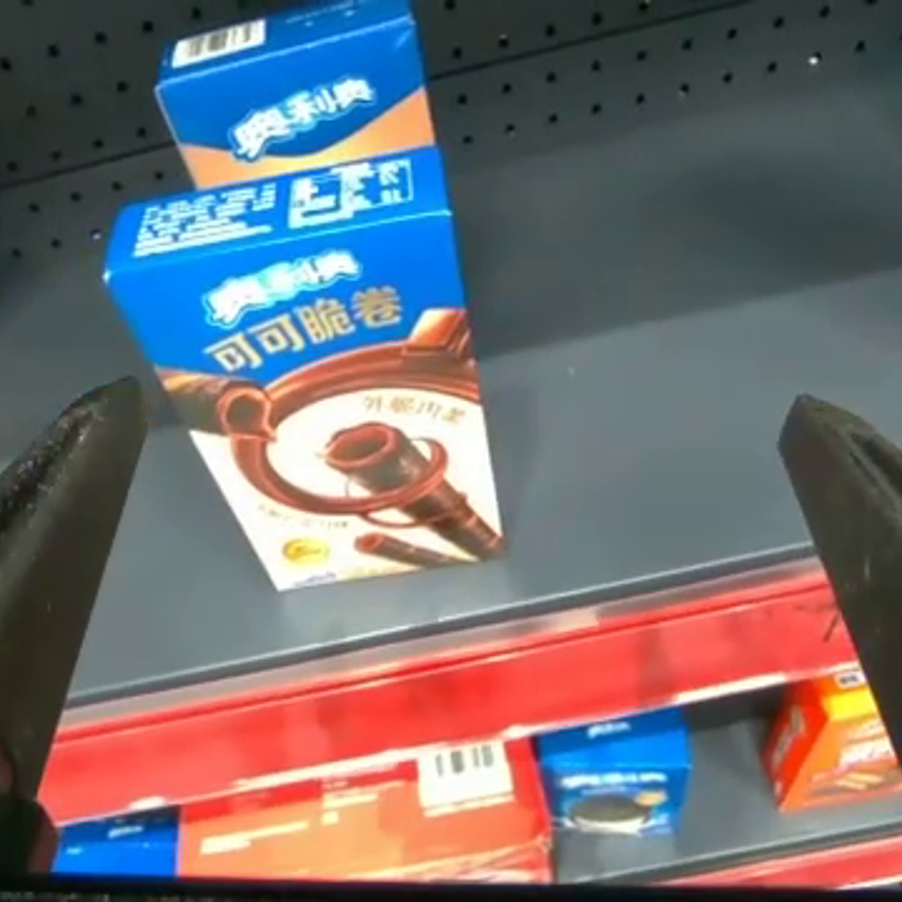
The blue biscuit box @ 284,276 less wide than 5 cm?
Nope.
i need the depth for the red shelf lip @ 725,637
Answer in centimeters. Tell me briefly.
In camera coordinates, the red shelf lip @ 725,637 has a depth of 29.1 cm.
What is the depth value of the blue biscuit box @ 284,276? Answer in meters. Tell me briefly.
Seen from the camera, the blue biscuit box @ 284,276 lies at a depth of 0.203 m.
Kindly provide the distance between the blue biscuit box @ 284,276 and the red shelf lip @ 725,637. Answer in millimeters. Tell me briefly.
Straight-line distance, the blue biscuit box @ 284,276 to the red shelf lip @ 725,637: 198 mm.
